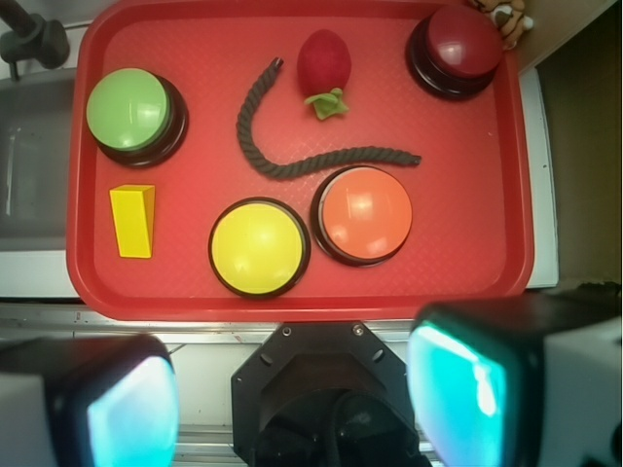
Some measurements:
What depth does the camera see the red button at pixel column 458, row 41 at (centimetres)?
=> 26.0
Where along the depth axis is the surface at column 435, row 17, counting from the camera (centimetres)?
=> 26.4
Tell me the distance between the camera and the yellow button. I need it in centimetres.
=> 24.6
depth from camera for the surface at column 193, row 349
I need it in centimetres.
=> 27.4
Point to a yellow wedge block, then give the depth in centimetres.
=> column 132, row 219, 26.5 centimetres
